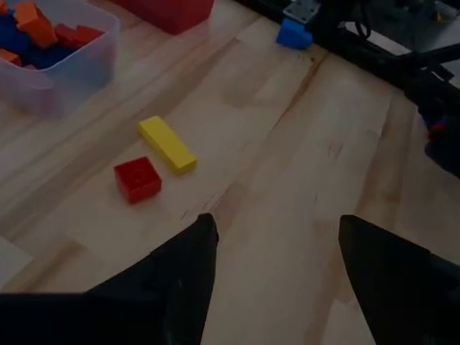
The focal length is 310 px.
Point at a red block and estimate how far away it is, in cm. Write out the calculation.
Pixel: (139, 181)
Edge pixels: (130, 161), (145, 197)
Span in the image = sqrt((145 - 130)**2 + (197 - 161)**2) = 39 px
Actual span ~ 3.6 cm
Depth = focal length * actual span / span in the image = 310 * 3.6 / 39 = 28.6 cm
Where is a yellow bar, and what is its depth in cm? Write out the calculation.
Pixel: (160, 137)
Edge pixels: (158, 152), (177, 136)
Span in the image = sqrt((177 - 158)**2 + (152 - 136)**2) = 25 px
Actual span ~ 2.6 cm
Depth = focal length * actual span / span in the image = 310 * 2.6 / 25 = 32.2 cm
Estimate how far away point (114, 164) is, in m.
0.306
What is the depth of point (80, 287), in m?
0.235
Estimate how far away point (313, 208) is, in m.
0.345
